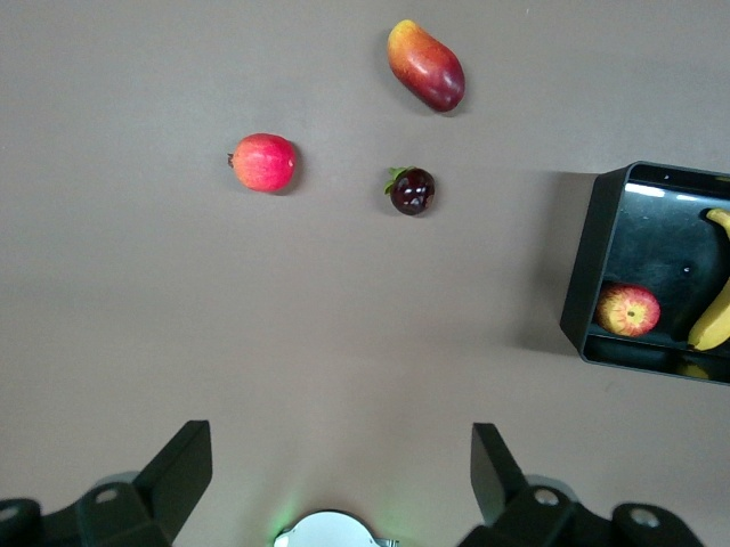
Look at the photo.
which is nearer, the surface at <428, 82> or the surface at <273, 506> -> surface at <428, 82>
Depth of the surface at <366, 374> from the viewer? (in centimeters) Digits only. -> 66.6
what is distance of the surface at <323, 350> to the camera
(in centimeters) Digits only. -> 66.4
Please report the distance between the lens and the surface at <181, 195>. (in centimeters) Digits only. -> 63.3
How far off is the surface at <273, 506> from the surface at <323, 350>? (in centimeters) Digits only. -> 28.8
